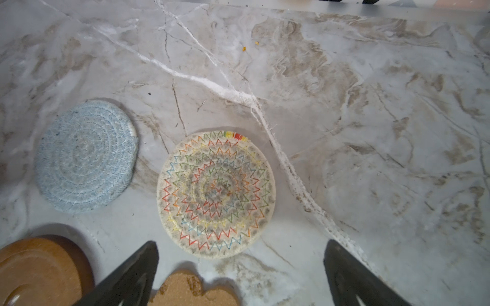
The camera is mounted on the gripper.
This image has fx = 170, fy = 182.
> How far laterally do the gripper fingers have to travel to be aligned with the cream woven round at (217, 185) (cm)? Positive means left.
2.0
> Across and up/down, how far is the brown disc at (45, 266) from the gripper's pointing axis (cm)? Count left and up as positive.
(16.6, -6.0)
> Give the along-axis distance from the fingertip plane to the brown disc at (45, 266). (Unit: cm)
3.0
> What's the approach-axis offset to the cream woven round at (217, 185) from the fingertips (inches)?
2.6
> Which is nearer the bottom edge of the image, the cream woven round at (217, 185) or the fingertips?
the fingertips
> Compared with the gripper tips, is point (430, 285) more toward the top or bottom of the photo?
bottom
